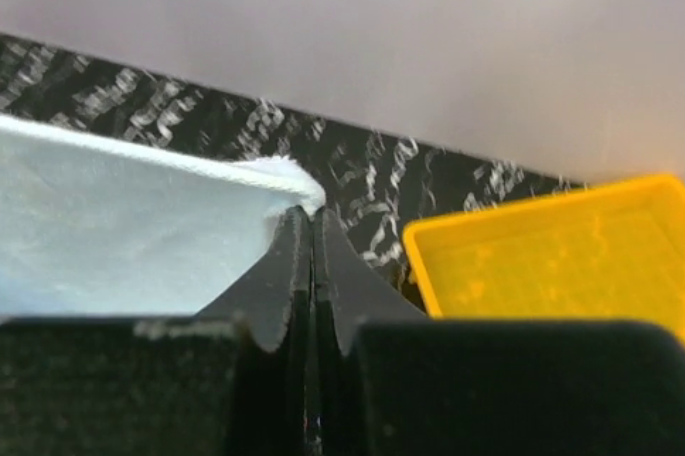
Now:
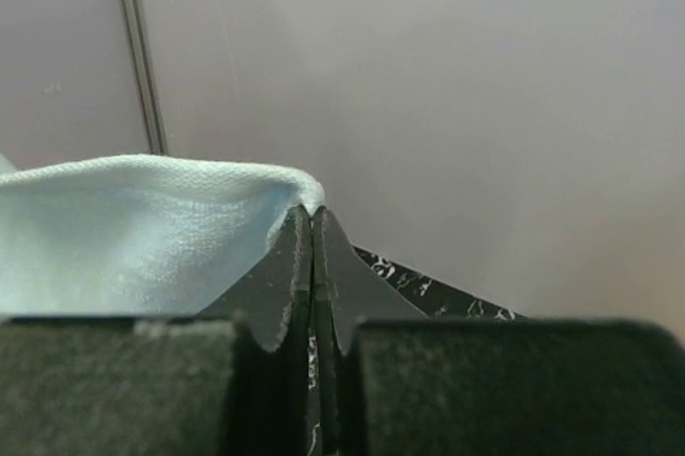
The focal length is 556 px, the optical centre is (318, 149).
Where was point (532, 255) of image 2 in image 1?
[432, 80]
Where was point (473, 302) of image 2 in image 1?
[371, 136]
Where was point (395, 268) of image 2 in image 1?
[282, 111]
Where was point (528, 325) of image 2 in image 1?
on the gripper
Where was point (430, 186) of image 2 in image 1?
[311, 14]
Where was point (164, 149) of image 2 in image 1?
out of view
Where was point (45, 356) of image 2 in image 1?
on the gripper
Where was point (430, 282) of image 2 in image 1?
[324, 122]
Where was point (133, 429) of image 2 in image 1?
on the gripper
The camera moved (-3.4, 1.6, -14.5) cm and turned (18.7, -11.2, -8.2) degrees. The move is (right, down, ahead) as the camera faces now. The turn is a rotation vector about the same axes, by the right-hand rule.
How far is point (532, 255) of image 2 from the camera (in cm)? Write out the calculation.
Match in image 1: (432, 80)
Lens distortion: small
Without the rotation = (432, 80) rotated by (-18.7, 11.2, 8.2) degrees = (551, 292)
Disparity in y = 292 - 255 = 37 px
Pixels from centre = 292 - 149 = 143 px
Depth = (focal length * move down - pixels from centre * move ahead) / disparity = (556 * 1.6 - 143 * (-14.5)) / 37 = (889.6 - (-2073.5)) / 37 = 2963.1 / 37 = 80.1 cm
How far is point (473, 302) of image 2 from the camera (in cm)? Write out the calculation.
Match in image 1: (371, 136)
Lens distortion: small
Without the rotation = (371, 136) rotated by (-18.7, 11.2, 8.2) degrees = (478, 343)
Disparity in y = 343 - 302 = 41 px
Pixels from centre = 343 - 149 = 194 px
Depth = (focal length * move down - pixels from centre * move ahead) / disparity = (556 * 1.6 - 194 * (-14.5)) / 41 = (889.6 - (-2813)) / 41 = 3702.6 / 41 = 90.3 cm
